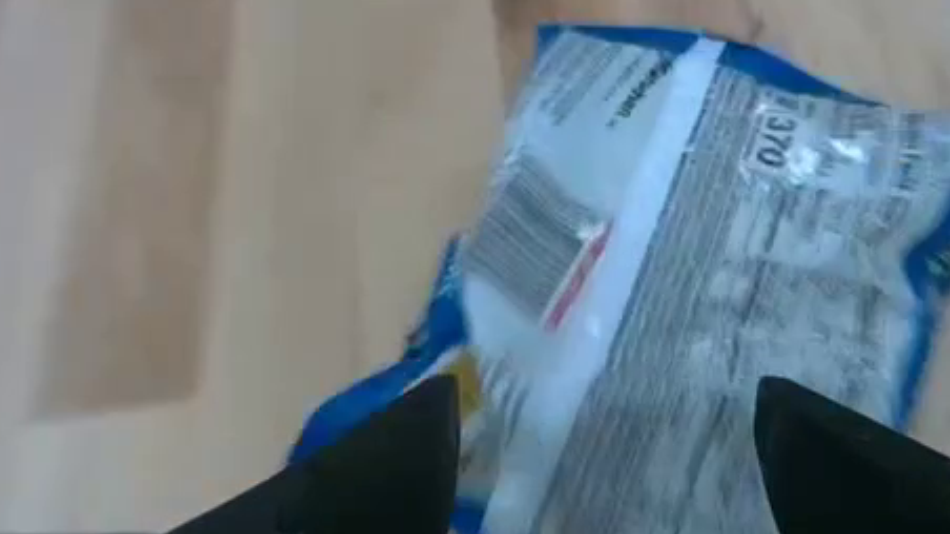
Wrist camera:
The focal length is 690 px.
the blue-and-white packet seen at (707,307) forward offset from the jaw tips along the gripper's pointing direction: 3.7 centimeters
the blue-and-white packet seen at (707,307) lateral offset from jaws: Right: 2.3 centimeters
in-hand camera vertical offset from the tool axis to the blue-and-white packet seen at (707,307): Up: 0.2 centimeters
